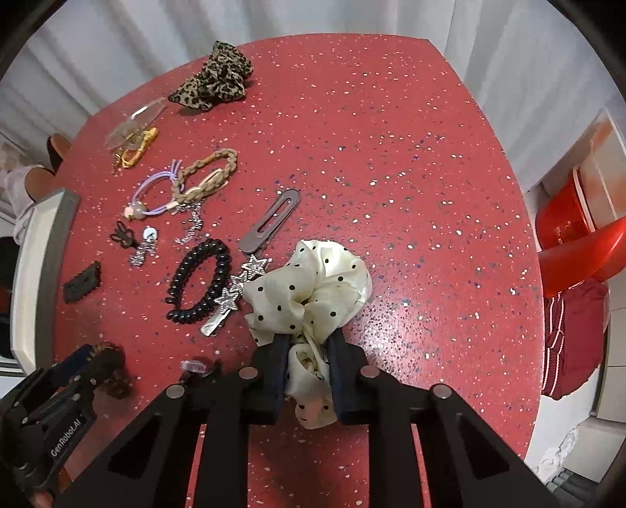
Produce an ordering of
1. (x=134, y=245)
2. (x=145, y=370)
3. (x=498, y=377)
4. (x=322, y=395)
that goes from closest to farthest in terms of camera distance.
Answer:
(x=322, y=395)
(x=498, y=377)
(x=145, y=370)
(x=134, y=245)

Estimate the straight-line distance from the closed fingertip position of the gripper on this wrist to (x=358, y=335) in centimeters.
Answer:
3.0

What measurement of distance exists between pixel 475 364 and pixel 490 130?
8.77 inches

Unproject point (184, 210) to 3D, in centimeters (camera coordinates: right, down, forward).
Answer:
(-9.7, -4.5, 17.1)

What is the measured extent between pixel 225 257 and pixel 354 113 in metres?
0.162

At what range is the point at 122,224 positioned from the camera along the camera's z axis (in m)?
0.181

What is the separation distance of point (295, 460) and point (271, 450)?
1.6cm

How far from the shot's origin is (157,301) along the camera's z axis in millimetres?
156

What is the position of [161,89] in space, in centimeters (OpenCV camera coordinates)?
(-23.0, -28.2, 25.1)

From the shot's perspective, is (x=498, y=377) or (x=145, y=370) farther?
(x=145, y=370)

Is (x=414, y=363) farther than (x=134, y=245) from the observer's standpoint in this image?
No

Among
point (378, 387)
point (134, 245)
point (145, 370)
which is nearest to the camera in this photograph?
point (378, 387)

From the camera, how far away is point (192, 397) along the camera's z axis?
65mm

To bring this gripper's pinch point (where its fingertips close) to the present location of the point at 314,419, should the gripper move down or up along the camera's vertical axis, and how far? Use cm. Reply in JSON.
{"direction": "down", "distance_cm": 3.1}

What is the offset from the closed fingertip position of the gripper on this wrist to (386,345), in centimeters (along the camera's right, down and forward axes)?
(4.6, 1.0, 0.3)

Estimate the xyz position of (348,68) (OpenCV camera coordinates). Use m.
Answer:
(0.047, -0.225, 0.201)

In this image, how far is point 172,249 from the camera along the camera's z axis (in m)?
0.165

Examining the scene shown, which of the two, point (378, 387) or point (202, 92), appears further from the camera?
point (202, 92)

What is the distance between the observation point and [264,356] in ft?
0.283

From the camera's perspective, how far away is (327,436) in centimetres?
12.1

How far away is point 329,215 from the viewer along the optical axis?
0.512ft

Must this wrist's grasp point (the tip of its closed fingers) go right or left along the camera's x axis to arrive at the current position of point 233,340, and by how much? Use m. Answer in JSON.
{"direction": "left", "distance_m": 0.047}

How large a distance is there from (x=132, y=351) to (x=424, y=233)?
0.778ft

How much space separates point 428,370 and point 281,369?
0.325 ft

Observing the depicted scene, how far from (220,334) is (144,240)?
11.0cm

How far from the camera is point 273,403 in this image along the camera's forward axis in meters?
0.065

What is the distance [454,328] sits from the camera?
5.09 inches
